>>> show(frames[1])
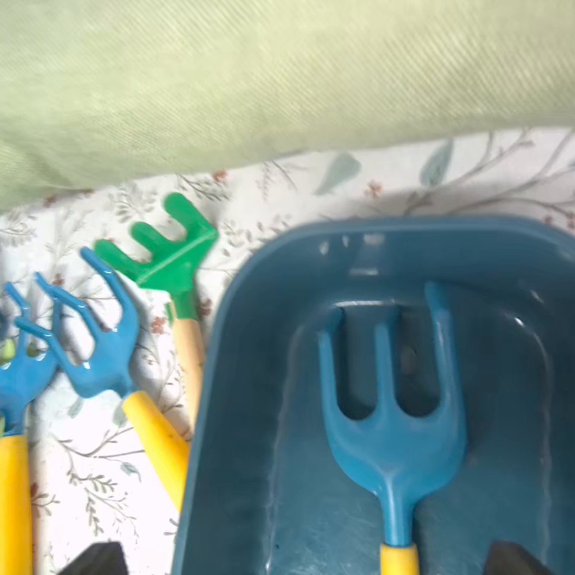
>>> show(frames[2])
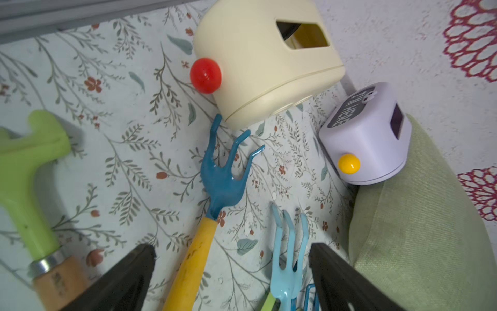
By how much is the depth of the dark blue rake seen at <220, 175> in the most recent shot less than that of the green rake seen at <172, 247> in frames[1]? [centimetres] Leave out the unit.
8.5

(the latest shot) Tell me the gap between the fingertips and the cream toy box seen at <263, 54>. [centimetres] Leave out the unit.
14.4

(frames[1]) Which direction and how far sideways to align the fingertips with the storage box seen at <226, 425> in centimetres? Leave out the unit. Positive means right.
-3.8

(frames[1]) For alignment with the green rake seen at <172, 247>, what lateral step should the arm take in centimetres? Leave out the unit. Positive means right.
-9.3

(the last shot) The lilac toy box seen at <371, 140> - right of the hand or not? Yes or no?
yes

